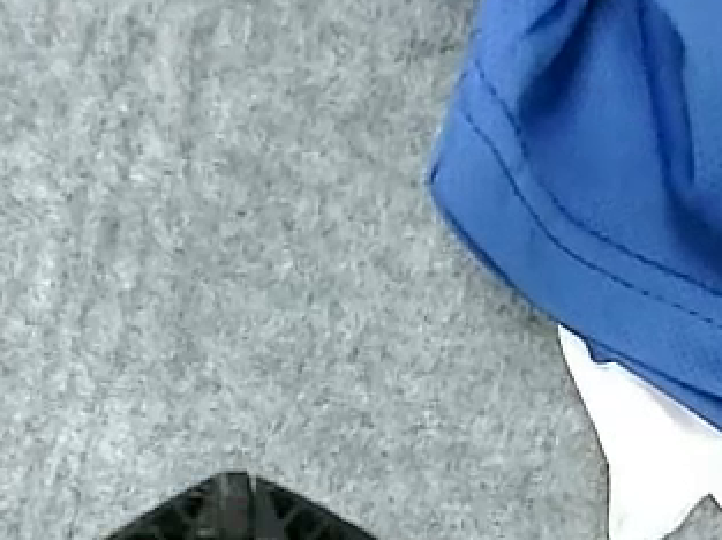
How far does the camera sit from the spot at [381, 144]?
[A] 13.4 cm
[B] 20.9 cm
[B]
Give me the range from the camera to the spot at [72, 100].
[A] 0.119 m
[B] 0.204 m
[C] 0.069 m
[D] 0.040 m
[B]
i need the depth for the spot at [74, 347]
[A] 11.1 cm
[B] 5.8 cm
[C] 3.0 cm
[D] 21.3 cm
[D]
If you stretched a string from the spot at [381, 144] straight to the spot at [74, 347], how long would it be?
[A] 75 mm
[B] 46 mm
[A]
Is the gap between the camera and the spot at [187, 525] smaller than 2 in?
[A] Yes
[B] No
[B]
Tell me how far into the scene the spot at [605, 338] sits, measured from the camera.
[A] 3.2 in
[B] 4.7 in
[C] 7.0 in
[C]
